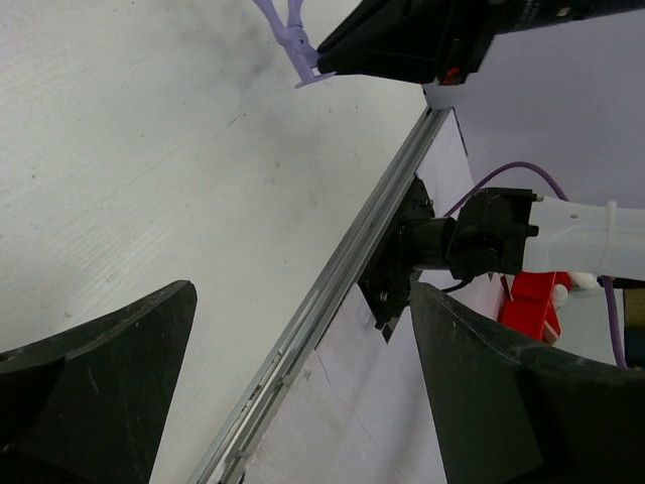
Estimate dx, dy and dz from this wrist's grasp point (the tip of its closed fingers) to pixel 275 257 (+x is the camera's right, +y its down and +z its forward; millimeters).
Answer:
(-27, -7, 177)

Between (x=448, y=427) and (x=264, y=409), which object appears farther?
(x=264, y=409)

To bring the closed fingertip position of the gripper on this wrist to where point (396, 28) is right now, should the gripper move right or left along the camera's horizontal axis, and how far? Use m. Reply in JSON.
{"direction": "right", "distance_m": 0.054}

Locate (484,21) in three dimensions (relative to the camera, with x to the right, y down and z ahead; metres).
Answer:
(0.094, -0.125, 0.218)

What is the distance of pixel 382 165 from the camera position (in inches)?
18.48

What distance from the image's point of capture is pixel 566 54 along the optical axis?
0.525 metres

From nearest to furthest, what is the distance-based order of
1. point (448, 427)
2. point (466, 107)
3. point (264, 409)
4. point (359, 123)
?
point (448, 427) < point (264, 409) < point (359, 123) < point (466, 107)

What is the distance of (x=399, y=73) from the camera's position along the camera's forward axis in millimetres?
270

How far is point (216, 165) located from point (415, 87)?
0.382 m

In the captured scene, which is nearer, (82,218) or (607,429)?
(607,429)

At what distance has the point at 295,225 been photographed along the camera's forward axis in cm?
34.7

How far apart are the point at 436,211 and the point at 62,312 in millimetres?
505

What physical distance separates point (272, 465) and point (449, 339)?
0.868 ft

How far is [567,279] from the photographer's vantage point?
0.858 metres

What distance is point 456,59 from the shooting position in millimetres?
247

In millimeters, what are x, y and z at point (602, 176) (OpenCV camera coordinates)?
(452, -108, 616)

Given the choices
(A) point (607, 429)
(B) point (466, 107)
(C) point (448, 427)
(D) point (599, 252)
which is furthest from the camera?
(B) point (466, 107)

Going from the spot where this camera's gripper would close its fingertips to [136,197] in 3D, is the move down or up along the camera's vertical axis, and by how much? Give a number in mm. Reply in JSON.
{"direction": "up", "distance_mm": 46}

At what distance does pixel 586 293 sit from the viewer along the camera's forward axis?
914 millimetres

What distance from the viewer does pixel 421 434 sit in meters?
0.539

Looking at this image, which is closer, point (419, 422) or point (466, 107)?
point (419, 422)

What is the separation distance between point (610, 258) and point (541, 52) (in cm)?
34.4

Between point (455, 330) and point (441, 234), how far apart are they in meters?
0.358

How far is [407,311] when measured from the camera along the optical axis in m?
0.513

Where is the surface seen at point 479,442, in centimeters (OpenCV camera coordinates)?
(3.6, 4.4, 8.7)

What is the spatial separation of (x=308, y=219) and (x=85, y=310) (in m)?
0.199

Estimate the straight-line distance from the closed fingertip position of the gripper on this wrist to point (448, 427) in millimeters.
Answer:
68
